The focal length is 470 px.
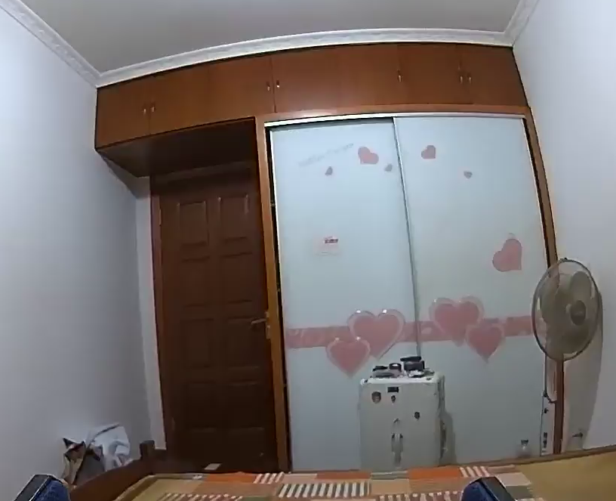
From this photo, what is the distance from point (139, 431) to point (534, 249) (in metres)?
2.645

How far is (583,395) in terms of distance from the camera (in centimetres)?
191.0

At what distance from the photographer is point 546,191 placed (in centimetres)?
235.0

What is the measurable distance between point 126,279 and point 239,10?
181.6cm

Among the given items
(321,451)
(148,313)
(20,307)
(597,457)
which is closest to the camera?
(597,457)

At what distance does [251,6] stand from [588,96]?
5.573 feet

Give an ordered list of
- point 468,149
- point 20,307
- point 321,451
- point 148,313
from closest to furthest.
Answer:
1. point 20,307
2. point 321,451
3. point 468,149
4. point 148,313

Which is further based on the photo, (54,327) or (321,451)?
(321,451)

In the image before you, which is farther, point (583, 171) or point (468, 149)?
point (468, 149)

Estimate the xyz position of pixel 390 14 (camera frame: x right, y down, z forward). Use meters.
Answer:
(0.488, -1.372, 2.415)

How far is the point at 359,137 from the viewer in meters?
2.515

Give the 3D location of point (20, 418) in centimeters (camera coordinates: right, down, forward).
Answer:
(-120.7, 65.5, 159.6)

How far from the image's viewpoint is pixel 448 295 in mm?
2328

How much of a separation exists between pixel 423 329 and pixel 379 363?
28.8 cm

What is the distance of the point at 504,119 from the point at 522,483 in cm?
198.9

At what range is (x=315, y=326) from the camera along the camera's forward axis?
237.7 centimetres

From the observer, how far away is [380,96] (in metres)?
2.515

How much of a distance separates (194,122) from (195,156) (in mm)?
454

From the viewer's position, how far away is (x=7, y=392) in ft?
5.060

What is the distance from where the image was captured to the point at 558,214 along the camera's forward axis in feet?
7.378

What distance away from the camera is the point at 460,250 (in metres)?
2.359

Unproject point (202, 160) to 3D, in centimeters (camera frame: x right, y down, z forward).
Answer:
(-69.1, -62.3, 307.0)

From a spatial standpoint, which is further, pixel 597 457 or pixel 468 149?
pixel 468 149
